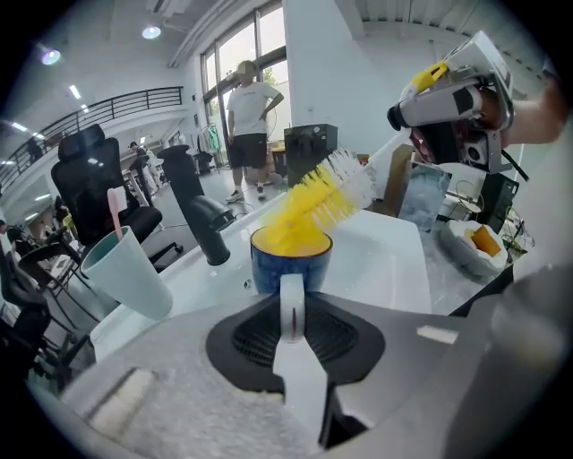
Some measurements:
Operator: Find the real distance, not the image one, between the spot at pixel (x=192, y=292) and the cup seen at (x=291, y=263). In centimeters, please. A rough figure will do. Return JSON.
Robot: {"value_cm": 19}
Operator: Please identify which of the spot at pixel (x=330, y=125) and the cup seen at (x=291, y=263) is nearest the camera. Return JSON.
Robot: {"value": "cup seen at (x=291, y=263)"}
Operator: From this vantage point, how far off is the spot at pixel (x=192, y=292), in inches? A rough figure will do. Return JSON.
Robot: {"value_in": 7}
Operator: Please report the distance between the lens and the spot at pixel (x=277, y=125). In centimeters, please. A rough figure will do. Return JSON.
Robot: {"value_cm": 246}
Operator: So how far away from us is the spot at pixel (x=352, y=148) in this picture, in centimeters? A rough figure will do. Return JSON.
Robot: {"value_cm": 178}
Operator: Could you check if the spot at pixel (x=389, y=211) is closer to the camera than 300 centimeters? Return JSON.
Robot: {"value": true}
